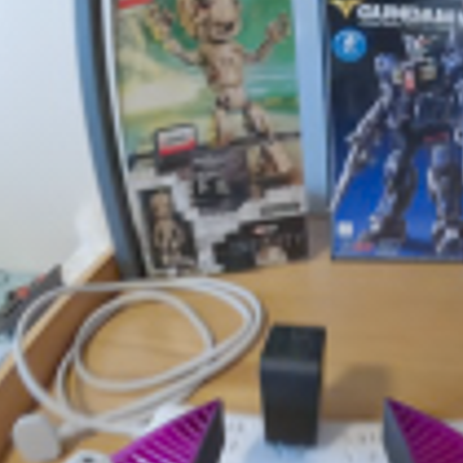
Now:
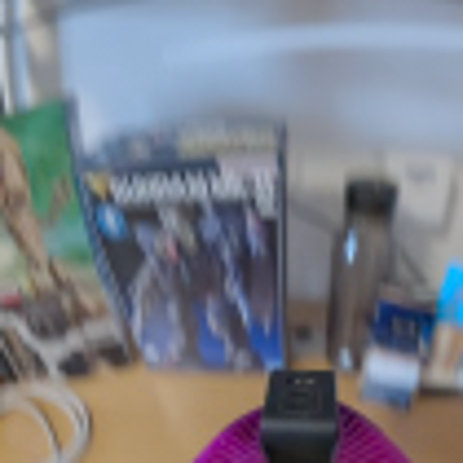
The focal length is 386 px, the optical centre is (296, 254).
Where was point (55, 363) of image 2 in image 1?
[211, 245]
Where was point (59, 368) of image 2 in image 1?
[215, 252]
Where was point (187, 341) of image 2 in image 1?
[394, 209]
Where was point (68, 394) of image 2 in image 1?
[225, 284]
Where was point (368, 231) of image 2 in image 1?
out of view
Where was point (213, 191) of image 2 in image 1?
[458, 23]
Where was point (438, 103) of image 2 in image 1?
out of view
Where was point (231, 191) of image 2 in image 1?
out of view
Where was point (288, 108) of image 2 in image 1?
out of view
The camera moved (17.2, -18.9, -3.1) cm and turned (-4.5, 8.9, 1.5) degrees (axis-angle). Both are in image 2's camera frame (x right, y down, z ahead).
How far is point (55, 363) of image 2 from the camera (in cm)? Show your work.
Match in image 1: (211, 245)
Lens distortion: too large to triangulate
Depth ≈ 44.0 cm
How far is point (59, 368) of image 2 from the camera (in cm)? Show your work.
Match in image 1: (215, 252)
Lens distortion: too large to triangulate
Depth ≈ 44.4 cm
